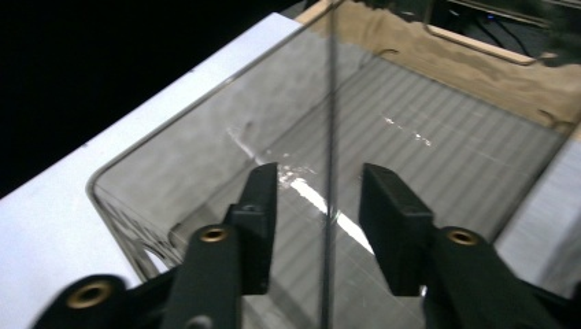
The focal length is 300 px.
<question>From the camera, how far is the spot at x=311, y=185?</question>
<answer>212 mm</answer>
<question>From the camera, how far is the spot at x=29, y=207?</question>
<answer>245 mm</answer>
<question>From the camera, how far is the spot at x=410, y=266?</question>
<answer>71 mm</answer>
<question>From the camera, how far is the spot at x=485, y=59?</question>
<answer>221 mm</answer>
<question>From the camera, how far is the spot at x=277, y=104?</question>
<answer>219 mm</answer>
